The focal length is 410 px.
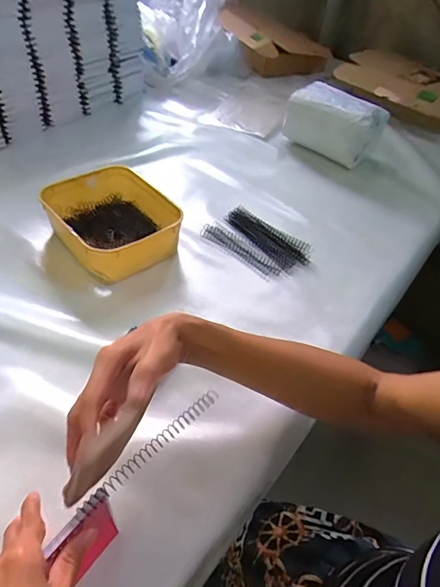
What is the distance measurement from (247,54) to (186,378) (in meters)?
1.079

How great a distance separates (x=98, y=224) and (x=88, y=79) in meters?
0.485

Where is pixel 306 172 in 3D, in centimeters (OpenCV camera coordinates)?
(18.2, -25.5, 87.4)

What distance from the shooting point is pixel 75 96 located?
94.4cm

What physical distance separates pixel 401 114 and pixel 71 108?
2.691 feet

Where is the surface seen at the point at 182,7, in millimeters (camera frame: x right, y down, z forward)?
(-104, -786, 1139)

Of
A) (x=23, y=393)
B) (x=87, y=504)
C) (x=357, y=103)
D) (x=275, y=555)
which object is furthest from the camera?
(x=357, y=103)

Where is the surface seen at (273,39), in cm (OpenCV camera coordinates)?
(15.1, -72.1, 117.9)

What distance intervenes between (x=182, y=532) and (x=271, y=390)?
0.156 m

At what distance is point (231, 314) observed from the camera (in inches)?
23.12

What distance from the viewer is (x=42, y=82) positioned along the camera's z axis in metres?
0.868

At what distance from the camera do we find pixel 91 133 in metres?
1.012

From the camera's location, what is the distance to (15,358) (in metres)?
0.490

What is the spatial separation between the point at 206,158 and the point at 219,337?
0.590m

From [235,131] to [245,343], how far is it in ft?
2.288

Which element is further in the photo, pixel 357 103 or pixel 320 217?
pixel 357 103

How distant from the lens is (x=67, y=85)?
3.014ft

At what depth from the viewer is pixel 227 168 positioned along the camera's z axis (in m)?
0.870

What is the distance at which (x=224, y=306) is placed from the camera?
23.25 inches

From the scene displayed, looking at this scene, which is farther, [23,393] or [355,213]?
[355,213]

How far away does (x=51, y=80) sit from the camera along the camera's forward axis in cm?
88.0

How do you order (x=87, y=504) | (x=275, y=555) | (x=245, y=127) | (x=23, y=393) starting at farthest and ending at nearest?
(x=245, y=127), (x=275, y=555), (x=23, y=393), (x=87, y=504)

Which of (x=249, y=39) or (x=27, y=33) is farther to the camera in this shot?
(x=249, y=39)
